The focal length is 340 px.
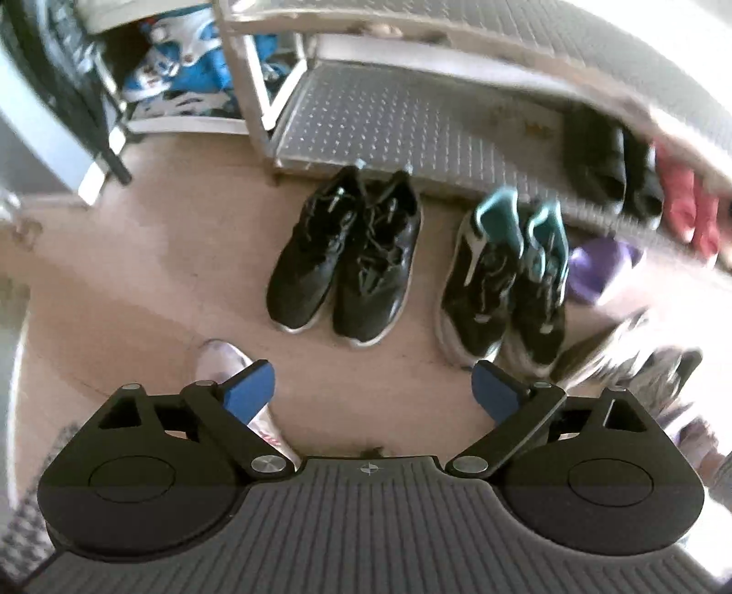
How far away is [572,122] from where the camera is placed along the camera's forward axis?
1.777ft

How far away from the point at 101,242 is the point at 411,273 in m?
0.597

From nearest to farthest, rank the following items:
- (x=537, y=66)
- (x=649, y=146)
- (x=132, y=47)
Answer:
1. (x=537, y=66)
2. (x=132, y=47)
3. (x=649, y=146)

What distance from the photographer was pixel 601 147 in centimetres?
47.8

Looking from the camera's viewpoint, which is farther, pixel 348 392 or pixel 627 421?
pixel 348 392

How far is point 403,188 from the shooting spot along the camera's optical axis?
456mm

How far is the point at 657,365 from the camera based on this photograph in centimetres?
42.0

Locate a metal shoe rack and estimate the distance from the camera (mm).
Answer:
(411, 119), 547 mm

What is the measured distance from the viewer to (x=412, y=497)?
0.174ft

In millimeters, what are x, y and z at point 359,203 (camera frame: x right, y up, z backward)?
(-19, 118, -450)

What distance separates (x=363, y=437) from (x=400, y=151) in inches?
17.29

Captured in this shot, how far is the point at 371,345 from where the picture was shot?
0.455m

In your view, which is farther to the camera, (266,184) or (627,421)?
(266,184)

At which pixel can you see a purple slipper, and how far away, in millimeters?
(600, 270), 470 millimeters

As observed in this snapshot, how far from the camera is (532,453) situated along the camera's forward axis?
0.063 metres

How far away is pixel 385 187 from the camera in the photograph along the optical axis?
463mm

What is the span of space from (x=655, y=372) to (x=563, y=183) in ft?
1.215

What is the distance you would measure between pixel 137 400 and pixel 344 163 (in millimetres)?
492

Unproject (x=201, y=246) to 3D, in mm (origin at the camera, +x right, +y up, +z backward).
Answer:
(-288, 73, -515)
